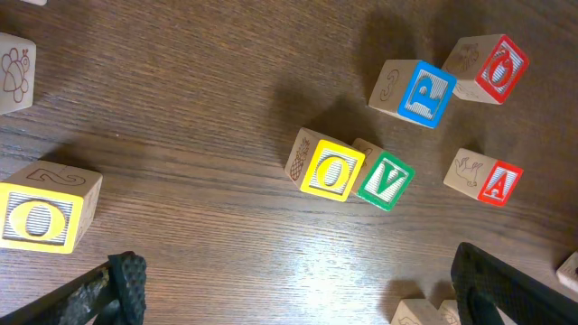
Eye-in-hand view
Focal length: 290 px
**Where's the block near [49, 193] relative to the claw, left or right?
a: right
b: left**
b

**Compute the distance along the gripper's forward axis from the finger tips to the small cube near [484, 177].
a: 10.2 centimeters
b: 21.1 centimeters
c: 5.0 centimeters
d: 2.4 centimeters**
a

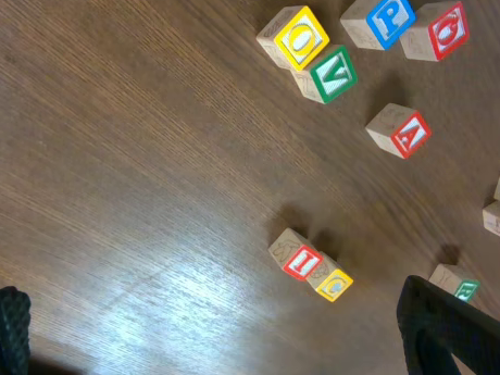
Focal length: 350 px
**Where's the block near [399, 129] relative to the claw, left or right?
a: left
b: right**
b

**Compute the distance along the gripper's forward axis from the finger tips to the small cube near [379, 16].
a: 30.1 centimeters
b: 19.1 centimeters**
b

